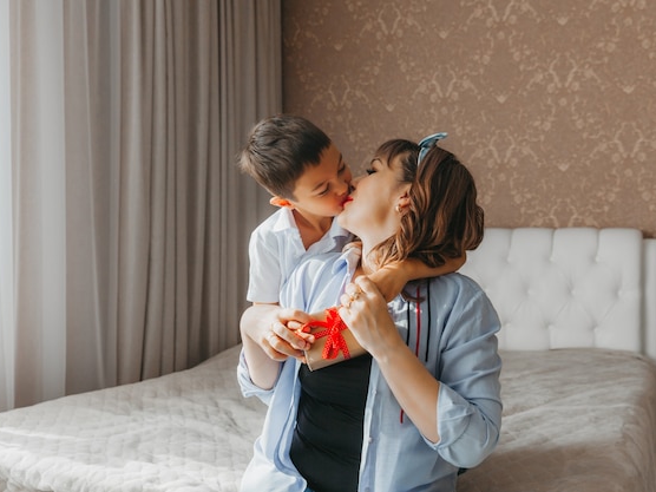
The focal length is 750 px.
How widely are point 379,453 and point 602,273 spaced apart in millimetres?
2040

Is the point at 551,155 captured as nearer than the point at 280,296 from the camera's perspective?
No

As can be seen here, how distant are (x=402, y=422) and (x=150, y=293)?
191 centimetres

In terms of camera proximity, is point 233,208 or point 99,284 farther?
point 233,208

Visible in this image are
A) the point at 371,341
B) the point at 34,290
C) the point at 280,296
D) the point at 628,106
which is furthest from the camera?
the point at 628,106

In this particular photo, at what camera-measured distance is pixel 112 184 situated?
9.37 feet

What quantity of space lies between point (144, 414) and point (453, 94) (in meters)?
2.04

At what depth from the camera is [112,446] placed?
1.96 metres

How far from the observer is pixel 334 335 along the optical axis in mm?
1297

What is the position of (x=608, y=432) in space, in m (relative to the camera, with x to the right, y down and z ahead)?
(0.75, 0.50, 2.01)

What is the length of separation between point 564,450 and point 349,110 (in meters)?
2.25

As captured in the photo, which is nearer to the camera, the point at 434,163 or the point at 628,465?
the point at 434,163

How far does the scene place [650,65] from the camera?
310 centimetres

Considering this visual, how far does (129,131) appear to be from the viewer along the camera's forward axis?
2.91 m

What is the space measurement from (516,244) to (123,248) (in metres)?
1.64

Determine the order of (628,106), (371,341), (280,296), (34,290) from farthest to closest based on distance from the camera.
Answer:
(628,106), (34,290), (280,296), (371,341)

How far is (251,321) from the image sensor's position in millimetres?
1455

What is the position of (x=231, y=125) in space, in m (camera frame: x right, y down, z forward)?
(-0.44, -0.55, 3.47)

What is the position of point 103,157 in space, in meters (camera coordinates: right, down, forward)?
(-0.85, -0.33, 2.85)

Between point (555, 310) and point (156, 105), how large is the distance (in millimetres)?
1841

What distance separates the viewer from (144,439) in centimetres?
205

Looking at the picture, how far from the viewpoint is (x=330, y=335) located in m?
1.30

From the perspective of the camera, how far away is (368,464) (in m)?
1.33
